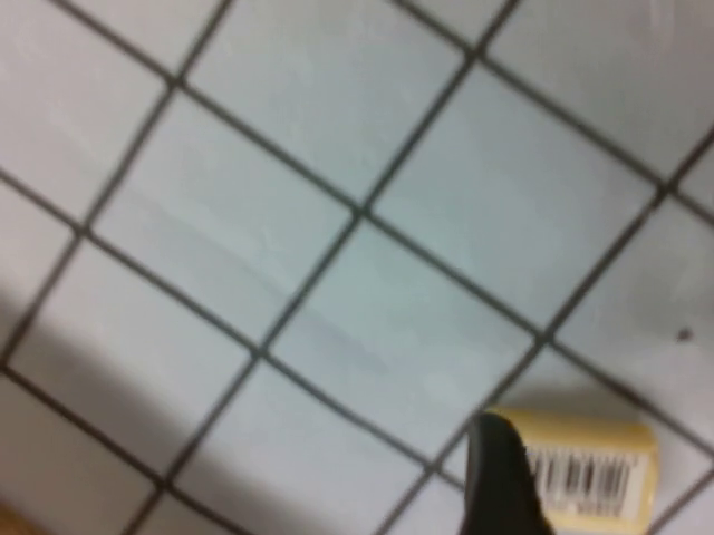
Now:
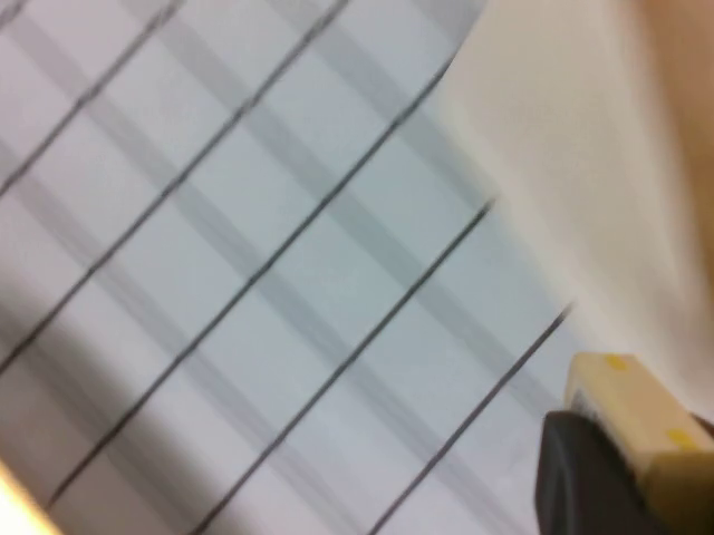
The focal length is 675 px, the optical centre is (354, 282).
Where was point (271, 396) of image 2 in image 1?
[282, 220]
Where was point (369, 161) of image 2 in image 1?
out of view
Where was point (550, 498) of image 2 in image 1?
on the gripper
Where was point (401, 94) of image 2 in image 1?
out of view
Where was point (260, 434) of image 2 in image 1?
[275, 280]
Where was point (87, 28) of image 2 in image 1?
out of view
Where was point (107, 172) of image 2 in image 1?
out of view
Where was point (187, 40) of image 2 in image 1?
out of view
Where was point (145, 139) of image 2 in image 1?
out of view
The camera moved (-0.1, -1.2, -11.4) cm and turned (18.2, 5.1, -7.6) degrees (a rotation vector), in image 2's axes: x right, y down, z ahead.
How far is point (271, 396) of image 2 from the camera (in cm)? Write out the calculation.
Same point in image 1: (282, 220)
Lens distortion: small
With the camera's turn undone = (282, 220) rotated by (-18.2, -5.1, 7.6) degrees = (213, 424)
Shift in x = 213 - 271 = -58 px
Pixels from centre = 213 - 354 = -141 px
Depth = (focal length * move right - pixels from centre * move ahead) / shift = (675 * (-0.1) - (-141) * (-11.4)) / (-58) = (-67.5 - 1607.4) / (-58) = -1674.9 / (-58) = 28.9 cm
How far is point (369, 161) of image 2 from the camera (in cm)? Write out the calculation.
Same point in image 1: out of view, so can't triangulate
Depth: about 31.8 cm
